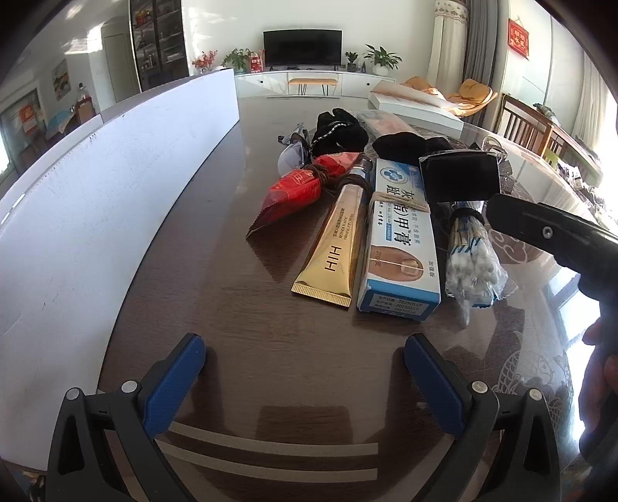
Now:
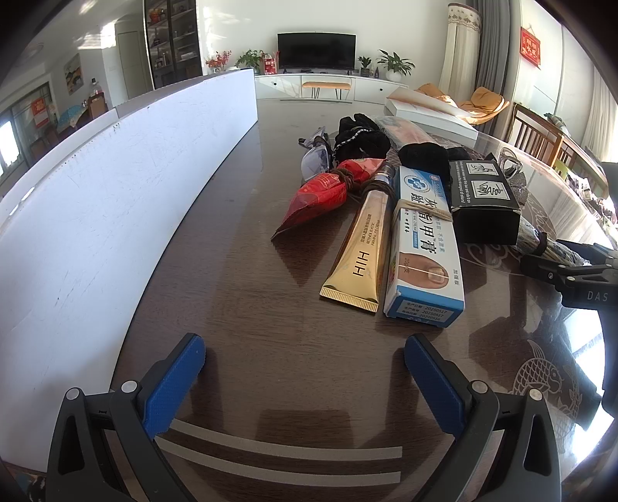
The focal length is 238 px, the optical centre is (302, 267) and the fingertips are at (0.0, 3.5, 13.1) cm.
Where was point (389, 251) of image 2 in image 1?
[364, 245]
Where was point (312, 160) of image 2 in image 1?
[290, 156]
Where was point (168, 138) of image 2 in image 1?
[145, 144]
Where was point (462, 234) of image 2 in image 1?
[440, 225]
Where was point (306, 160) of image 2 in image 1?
[283, 157]
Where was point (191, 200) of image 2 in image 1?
[170, 202]
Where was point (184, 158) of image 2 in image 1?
[162, 161]
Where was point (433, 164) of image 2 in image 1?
[410, 155]
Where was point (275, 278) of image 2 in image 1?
[249, 275]
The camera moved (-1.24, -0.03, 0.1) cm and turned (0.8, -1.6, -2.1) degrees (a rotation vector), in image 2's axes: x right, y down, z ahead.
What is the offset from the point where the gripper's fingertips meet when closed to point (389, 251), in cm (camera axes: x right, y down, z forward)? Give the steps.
In image 1: (364, 245)
Lens distortion: too large to triangulate
Depth ≈ 15.5 cm
Right of the camera ≈ 5.9 cm
Down from the camera ≈ -1.1 cm
From the fingertips = (right, down, depth) - fingertips = (5.9, -1.1, 15.5) - (0.0, 3.5, 13.1) = (5.9, -4.6, 2.4) cm
Between the fingers? no
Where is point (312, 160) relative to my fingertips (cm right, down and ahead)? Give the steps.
In image 1: (290, 156)
Lens distortion: too large to triangulate
Depth ≈ 20.1 cm
Right of the camera ≈ 0.9 cm
Down from the camera ≈ -9.8 cm
From the fingertips = (right, down, depth) - fingertips = (0.9, -9.8, 20.1) - (0.0, 3.5, 13.1) = (0.9, -13.3, 7.0) cm
Between the fingers? no
